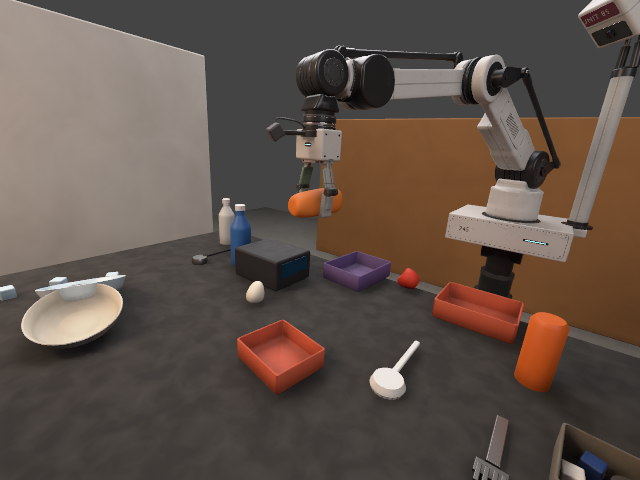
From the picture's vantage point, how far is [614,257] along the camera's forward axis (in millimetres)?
1900

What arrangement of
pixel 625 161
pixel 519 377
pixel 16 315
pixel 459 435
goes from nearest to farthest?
pixel 459 435
pixel 519 377
pixel 16 315
pixel 625 161

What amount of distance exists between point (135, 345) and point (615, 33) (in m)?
1.502

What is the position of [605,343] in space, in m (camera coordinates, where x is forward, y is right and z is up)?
(1.933, 1.807, -0.655)

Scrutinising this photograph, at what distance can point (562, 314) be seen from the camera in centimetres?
212.3

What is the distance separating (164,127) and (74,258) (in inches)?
34.46

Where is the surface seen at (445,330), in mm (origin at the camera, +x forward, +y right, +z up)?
(710, 292, -210)

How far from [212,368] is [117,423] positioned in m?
0.152

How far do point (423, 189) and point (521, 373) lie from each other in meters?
2.140

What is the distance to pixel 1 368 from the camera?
52.3 centimetres

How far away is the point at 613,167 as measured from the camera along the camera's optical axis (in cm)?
182.2

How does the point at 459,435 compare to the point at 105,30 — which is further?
the point at 105,30

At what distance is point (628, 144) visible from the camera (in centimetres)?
176.6

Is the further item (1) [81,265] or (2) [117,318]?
(1) [81,265]

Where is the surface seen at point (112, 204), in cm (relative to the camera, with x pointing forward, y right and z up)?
(169.0, -114.8, 19.6)

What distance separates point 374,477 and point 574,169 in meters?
2.307

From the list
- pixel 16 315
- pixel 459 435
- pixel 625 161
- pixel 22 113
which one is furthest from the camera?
pixel 625 161

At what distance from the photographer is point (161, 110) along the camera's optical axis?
1.785 meters

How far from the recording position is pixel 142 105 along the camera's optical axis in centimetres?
170.1

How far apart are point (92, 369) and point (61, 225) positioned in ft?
4.515

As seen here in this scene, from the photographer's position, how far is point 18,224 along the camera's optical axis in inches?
55.30

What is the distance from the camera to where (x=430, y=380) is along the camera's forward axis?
1.809ft

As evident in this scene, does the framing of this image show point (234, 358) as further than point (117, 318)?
No
